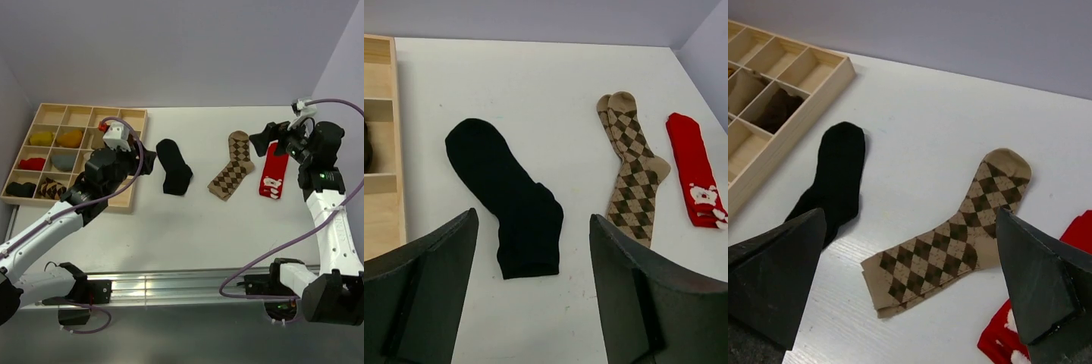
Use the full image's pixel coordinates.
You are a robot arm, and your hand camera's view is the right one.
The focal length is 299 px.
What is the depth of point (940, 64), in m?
0.603
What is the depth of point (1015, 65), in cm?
52.8
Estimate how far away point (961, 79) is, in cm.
59.3
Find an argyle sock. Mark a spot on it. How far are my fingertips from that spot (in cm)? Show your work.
Where the fingertips would meet: at (909, 217), depth ~ 14.9 cm
Argyle sock: at (951, 242), depth ~ 43.1 cm
Ahead = object depth - fingertip depth = 43.1 - 14.9 = 28.2 cm
Right of the fingertips ~ 5.1 cm
Down from the fingertips ~ 7.1 cm
Straight-line distance = sqrt(ahead**2 + right**2 + down**2) = sqrt(28.2**2 + 5.1**2 + 7.1**2) = 29.5 cm
